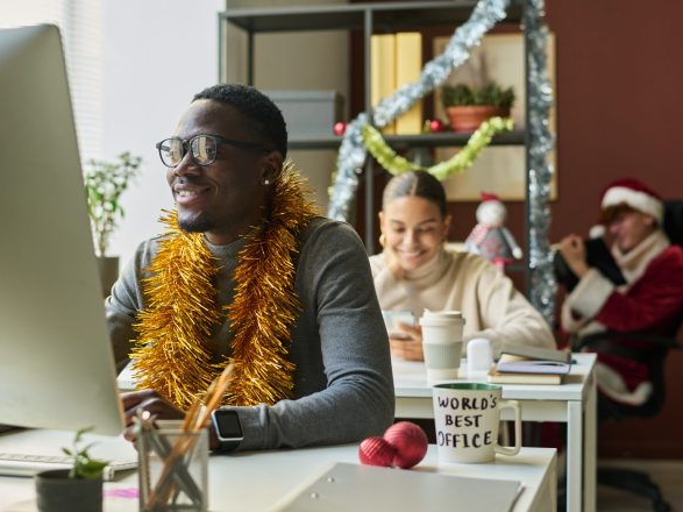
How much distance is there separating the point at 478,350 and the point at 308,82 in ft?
8.22

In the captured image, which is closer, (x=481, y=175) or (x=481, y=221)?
(x=481, y=221)

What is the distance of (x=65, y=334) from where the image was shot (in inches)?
38.4

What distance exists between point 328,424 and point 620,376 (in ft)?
10.2

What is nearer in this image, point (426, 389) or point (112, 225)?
point (426, 389)

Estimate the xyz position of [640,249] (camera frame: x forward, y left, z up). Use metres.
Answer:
(4.75, -1.21, 0.03)

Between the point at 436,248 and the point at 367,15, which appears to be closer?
the point at 436,248

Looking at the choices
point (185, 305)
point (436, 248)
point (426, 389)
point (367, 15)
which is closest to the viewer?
point (185, 305)

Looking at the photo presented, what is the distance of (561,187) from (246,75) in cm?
179

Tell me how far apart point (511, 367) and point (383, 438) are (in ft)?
3.82

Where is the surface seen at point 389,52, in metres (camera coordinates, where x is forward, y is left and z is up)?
(4.29, -0.18, 0.75)

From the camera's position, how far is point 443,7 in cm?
423

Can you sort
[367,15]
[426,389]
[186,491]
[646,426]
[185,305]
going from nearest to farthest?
[186,491], [185,305], [426,389], [367,15], [646,426]

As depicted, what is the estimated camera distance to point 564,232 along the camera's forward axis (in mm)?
5455

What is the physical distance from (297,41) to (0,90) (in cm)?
402

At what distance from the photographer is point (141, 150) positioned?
4.01 m

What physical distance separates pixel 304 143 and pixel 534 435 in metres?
1.50

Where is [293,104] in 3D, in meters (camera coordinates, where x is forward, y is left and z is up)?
(4.28, 0.17, 0.56)

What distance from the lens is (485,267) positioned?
11.7ft

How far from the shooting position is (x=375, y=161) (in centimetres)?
464

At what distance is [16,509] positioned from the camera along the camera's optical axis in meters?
1.14

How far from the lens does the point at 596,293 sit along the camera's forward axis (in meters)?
4.63

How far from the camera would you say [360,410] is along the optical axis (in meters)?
1.65
